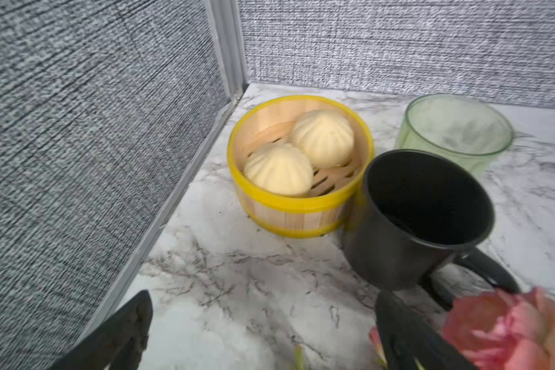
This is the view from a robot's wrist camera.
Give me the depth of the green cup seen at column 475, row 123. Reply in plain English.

21.2 centimetres from the camera.

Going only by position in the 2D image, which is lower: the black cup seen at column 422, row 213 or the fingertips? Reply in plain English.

In the 2D image, the fingertips appear lower than the black cup seen at column 422, row 213.

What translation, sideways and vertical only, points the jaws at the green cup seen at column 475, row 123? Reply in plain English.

You'd go 20.7 centimetres to the right and 3.4 centimetres up.

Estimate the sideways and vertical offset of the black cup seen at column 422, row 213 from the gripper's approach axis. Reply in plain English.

In the end effector's frame, pointing the fingers straight at the black cup seen at column 422, row 213 calls for a shift of 14.5 centimetres to the right and 2.9 centimetres down.

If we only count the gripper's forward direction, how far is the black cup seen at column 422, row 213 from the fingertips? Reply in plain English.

That'd be 9.9 centimetres.

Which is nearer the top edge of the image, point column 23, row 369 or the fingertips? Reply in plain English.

The fingertips are nearer the top of the image than point column 23, row 369.

